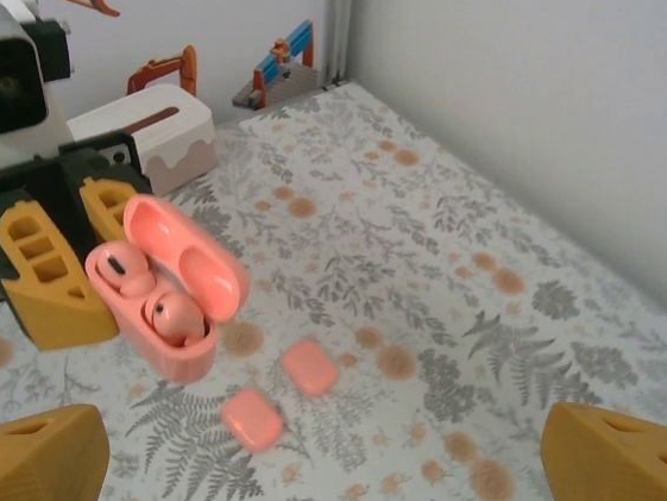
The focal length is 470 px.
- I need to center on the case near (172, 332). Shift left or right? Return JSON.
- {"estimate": "left"}
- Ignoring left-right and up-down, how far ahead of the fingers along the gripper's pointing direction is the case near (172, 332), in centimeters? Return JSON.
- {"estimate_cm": 6.1}
